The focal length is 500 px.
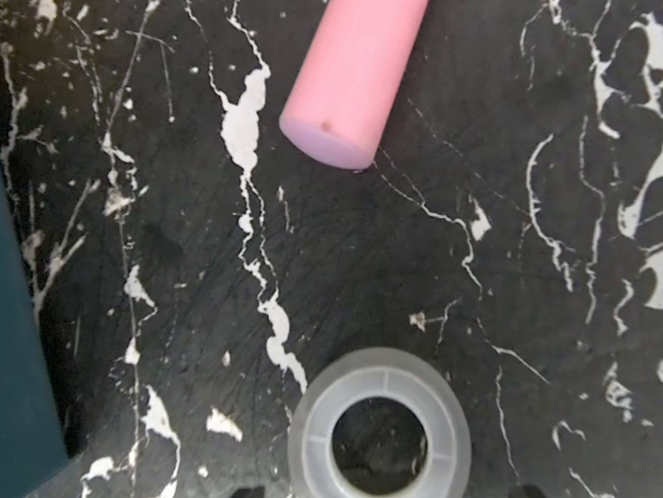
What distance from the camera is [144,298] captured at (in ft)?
0.490

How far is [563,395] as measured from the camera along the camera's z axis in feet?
0.434

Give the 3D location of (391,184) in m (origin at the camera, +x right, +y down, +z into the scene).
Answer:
(0.018, -0.017, 0.141)

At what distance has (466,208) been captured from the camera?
0.452 ft

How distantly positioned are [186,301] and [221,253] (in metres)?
0.016

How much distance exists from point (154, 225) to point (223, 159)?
0.026m

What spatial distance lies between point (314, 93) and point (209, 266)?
0.056 m

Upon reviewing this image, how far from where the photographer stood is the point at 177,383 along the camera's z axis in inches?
5.80

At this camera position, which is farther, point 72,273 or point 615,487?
point 72,273

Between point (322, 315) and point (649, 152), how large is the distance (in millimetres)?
102

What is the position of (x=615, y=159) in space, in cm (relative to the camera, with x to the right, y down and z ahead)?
(8.1, -2.4, 13.2)

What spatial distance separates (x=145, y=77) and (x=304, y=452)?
4.27 inches

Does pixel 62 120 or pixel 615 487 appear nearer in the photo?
pixel 615 487

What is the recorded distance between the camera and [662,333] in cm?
12.9

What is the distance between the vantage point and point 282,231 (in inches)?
5.70

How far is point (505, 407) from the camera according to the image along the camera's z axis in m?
0.135

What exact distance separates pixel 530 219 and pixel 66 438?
0.142 meters

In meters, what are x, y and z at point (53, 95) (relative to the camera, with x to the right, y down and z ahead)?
(-0.080, -0.042, 0.155)

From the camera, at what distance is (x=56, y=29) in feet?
0.511

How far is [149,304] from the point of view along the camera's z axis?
5.87 inches

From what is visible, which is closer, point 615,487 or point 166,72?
point 615,487
